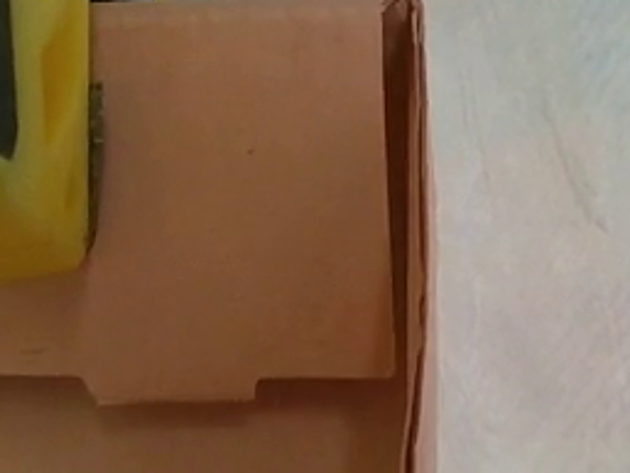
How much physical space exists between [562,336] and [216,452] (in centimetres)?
22.6

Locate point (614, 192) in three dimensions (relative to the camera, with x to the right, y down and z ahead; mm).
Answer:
(115, -17, 365)

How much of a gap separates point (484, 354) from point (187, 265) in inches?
7.75

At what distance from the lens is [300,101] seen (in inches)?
3.65

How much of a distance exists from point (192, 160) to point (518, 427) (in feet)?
0.717

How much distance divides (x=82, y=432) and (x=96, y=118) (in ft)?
0.138

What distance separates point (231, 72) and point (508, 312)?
0.217 m

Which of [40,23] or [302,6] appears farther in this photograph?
[302,6]

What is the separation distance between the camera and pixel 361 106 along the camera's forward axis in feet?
0.300

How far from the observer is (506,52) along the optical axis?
319 millimetres

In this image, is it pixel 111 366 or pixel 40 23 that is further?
pixel 111 366

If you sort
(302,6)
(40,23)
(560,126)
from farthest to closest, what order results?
(560,126) → (302,6) → (40,23)

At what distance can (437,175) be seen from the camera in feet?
0.910

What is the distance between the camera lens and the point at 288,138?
0.094 metres

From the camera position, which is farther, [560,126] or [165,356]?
[560,126]

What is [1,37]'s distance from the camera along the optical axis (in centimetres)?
6.2

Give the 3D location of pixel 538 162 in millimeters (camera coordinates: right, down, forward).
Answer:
(76, -25, 324)

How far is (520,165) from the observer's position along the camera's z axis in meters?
0.315

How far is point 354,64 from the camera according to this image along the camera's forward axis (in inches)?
3.58

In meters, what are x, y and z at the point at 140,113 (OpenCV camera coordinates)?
(-0.017, -0.012, 0.097)

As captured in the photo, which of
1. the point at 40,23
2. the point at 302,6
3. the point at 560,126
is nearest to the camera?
the point at 40,23

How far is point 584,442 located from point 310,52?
262 mm

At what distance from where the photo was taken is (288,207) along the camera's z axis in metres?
0.095
